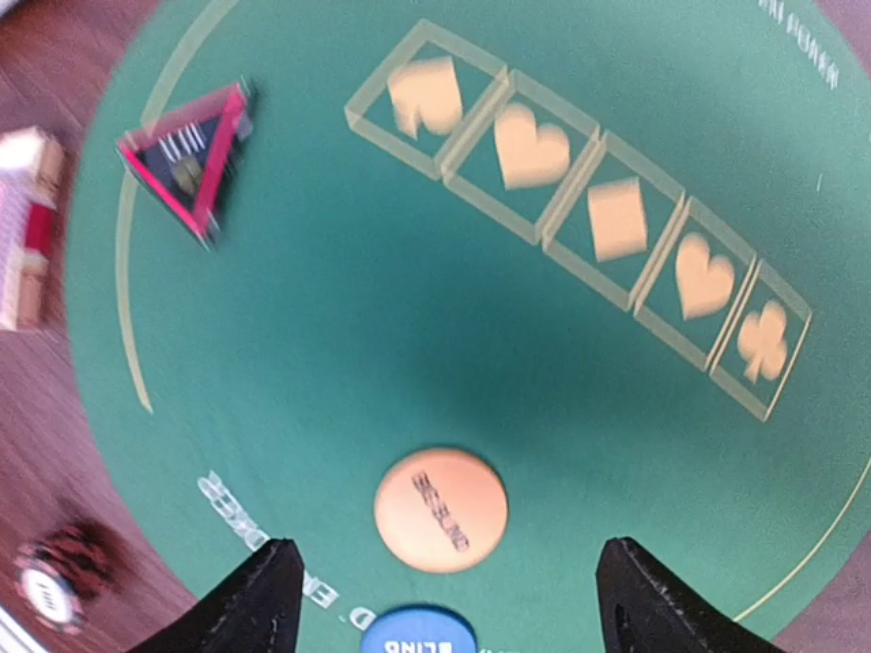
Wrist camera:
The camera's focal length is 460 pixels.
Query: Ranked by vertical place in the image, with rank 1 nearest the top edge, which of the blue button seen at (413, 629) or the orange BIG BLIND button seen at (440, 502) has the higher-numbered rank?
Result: the blue button
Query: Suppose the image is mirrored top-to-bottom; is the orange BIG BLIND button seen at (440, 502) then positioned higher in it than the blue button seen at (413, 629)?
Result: no
